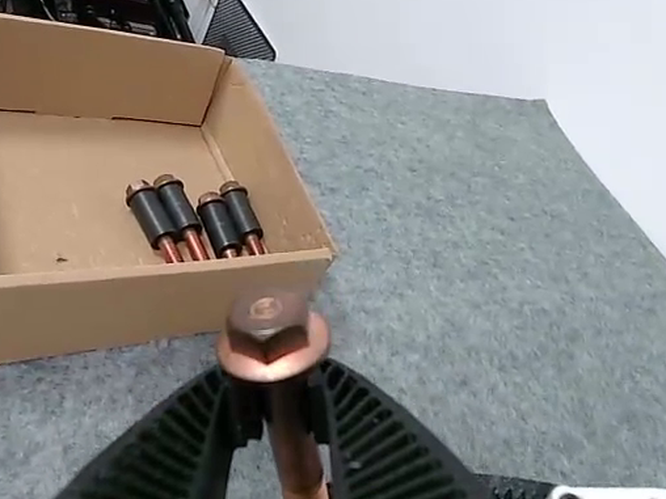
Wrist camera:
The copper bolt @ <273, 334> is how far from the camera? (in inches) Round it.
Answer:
4 inches.
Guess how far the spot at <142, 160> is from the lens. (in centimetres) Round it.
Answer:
41 centimetres.
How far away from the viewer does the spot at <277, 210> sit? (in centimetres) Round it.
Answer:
37 centimetres.
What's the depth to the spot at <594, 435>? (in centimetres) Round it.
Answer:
40 centimetres.
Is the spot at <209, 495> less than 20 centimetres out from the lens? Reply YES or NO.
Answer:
YES.
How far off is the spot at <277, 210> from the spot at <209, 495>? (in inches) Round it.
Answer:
11 inches.
